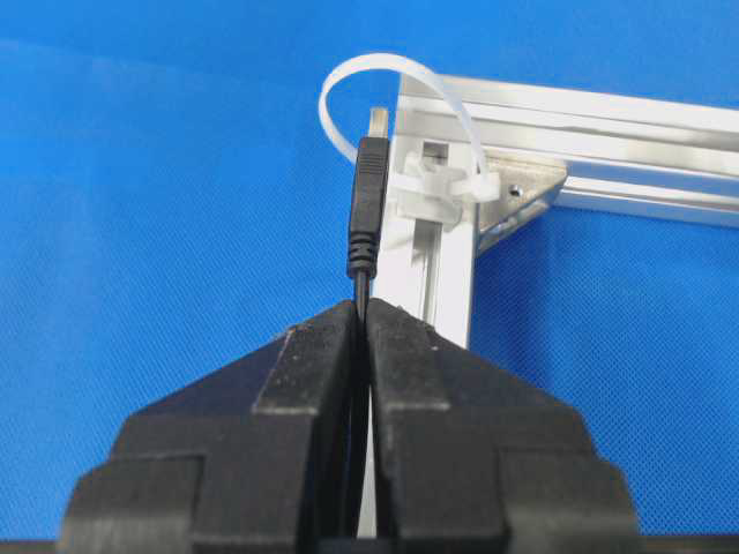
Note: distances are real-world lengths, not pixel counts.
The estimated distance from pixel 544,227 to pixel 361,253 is 0.14 m.
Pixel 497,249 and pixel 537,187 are 0.03 m apart.
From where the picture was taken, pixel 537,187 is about 0.24 m away.
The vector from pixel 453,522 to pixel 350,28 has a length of 0.26 m.
